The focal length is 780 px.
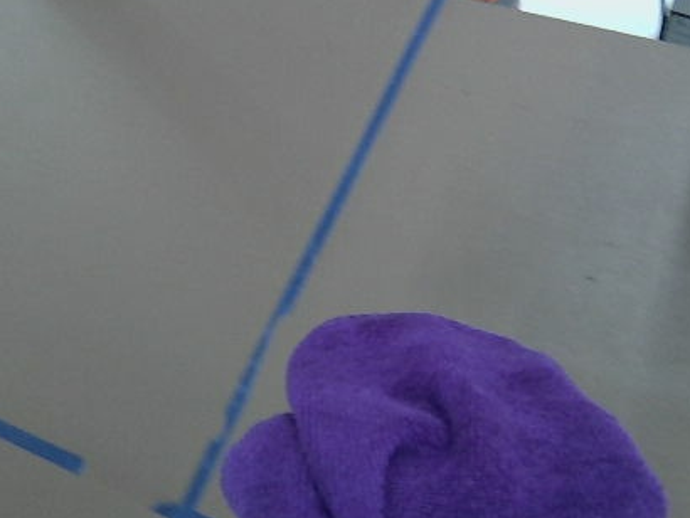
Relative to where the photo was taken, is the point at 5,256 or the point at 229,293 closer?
the point at 229,293

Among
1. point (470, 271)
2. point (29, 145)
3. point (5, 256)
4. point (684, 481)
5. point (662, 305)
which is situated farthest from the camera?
point (29, 145)

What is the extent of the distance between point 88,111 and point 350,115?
0.199 meters

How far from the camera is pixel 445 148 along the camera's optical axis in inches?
20.37

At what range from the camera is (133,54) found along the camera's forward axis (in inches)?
23.80

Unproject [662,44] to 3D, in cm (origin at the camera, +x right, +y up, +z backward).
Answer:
(21.4, 14.5, -52.1)

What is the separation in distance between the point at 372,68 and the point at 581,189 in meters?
0.173

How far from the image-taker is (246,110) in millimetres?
562

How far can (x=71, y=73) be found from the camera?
0.609 m

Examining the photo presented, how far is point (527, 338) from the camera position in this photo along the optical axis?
0.448m

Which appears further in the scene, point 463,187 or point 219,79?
point 219,79

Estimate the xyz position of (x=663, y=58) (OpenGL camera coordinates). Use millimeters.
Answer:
(213, 134, -516)

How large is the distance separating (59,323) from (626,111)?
394 millimetres

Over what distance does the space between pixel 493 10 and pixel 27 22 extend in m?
0.369

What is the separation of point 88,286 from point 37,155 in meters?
0.122

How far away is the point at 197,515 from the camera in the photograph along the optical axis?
44.1 cm

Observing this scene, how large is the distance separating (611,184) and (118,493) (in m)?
0.352

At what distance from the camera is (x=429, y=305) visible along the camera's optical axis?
0.471 m

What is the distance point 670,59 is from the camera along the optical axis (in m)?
0.514

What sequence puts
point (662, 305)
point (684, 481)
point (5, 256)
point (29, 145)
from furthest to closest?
point (29, 145) → point (5, 256) → point (662, 305) → point (684, 481)

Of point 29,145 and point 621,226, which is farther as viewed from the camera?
point 29,145

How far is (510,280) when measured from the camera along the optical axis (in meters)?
0.468

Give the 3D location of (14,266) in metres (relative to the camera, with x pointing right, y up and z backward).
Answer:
(-0.224, -0.005, -0.540)
